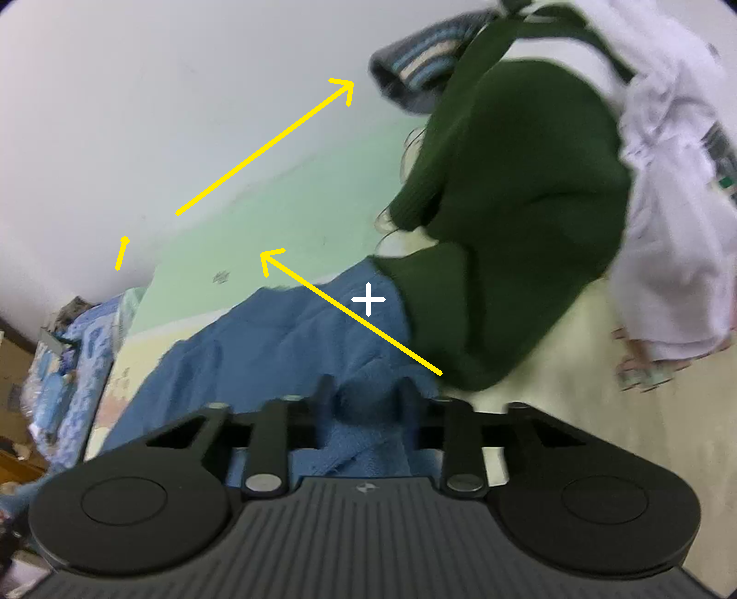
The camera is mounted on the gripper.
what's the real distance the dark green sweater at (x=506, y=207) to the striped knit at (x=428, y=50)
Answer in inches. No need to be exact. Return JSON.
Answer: {"estimate_in": 6}
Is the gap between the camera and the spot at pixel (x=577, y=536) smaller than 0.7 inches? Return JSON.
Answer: {"estimate": false}
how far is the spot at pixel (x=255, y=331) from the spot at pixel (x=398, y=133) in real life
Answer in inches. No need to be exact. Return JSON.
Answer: {"estimate_in": 11}
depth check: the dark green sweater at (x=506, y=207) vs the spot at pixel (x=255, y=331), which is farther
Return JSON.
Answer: {"estimate": "spot at pixel (x=255, y=331)"}
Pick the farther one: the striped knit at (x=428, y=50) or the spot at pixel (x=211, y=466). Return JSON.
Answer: {"estimate": "striped knit at (x=428, y=50)"}
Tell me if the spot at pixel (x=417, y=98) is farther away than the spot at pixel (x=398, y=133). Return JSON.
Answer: {"estimate": false}
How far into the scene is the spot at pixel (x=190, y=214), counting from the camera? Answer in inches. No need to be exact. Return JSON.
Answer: {"estimate_in": 21}
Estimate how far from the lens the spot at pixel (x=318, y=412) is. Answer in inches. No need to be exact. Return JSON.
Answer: {"estimate_in": 4}
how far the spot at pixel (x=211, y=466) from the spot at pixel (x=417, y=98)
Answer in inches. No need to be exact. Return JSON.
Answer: {"estimate_in": 14}
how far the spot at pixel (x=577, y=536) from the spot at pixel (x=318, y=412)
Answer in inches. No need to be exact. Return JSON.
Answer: {"estimate_in": 3}
